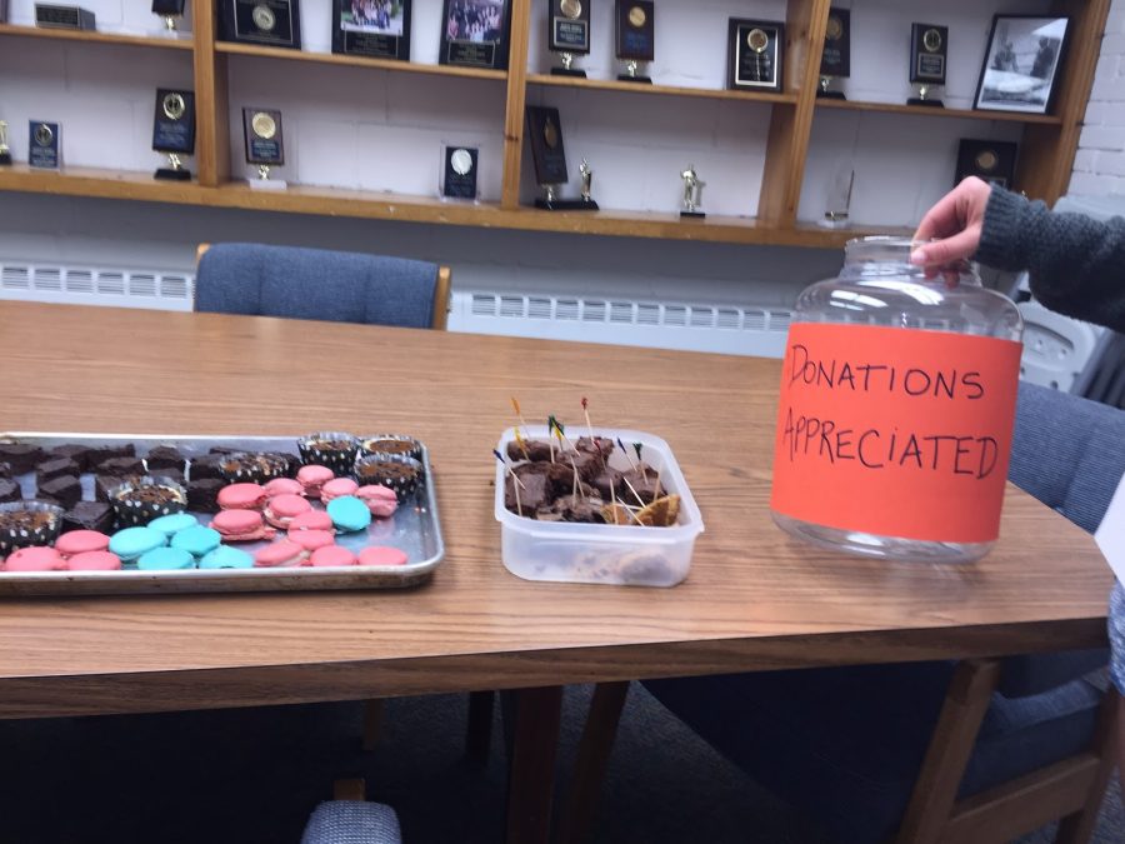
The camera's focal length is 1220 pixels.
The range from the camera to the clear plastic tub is 102.0 cm.
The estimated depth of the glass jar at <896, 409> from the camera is 107.7 cm.
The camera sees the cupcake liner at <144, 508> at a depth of 102.7 cm.
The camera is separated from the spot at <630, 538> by 101.5 cm.
